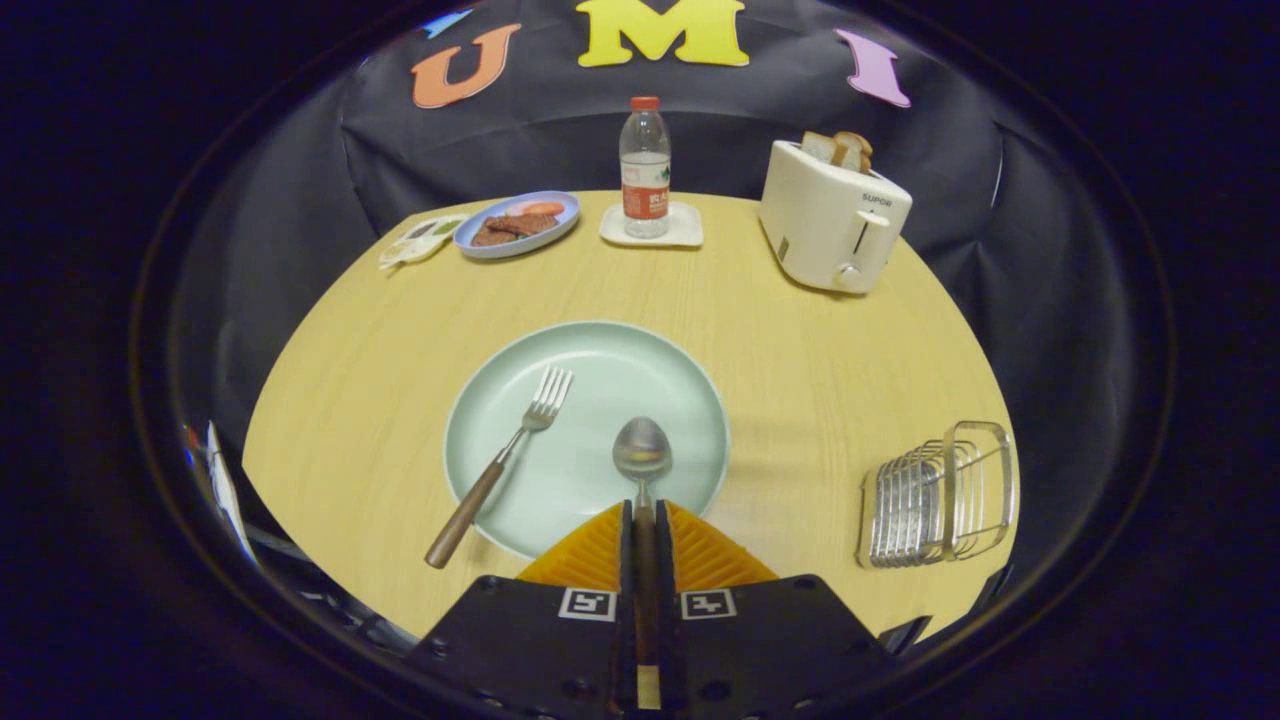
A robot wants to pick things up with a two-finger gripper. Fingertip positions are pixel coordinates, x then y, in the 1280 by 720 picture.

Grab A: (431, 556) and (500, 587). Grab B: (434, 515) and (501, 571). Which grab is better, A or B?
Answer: B

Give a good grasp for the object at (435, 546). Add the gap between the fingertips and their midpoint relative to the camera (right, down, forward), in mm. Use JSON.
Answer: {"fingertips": [[462, 488], [514, 515]], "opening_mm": 46, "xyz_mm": [-106, 101, 173]}

